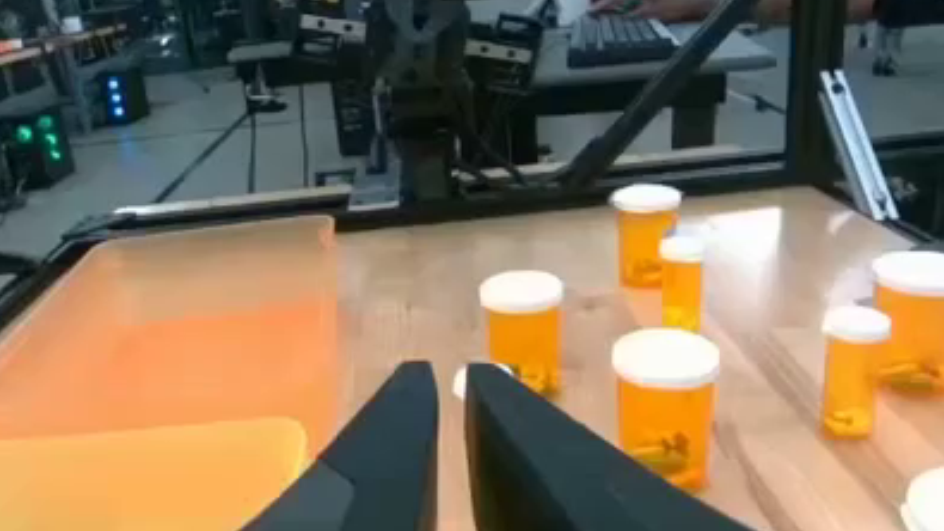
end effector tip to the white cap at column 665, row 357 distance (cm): 25
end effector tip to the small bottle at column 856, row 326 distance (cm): 32
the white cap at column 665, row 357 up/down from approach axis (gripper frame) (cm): down by 10
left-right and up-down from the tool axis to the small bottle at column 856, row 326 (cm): right by 21 and down by 9
